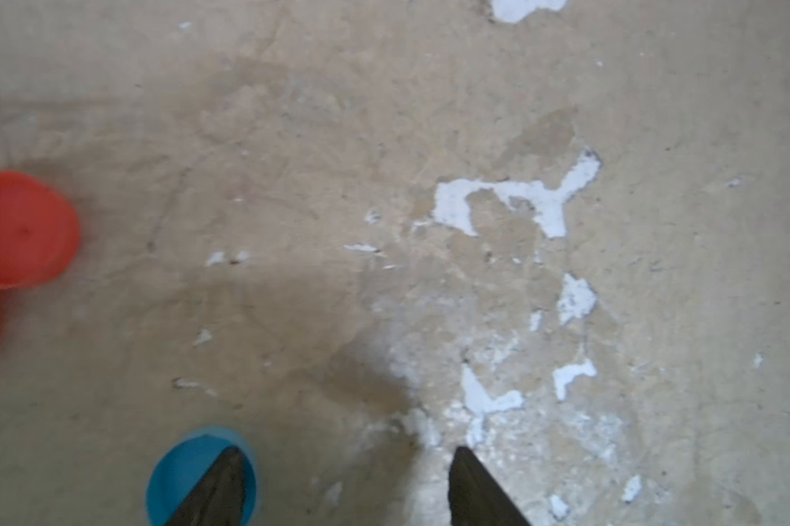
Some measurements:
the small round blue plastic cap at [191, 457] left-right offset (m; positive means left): +0.041
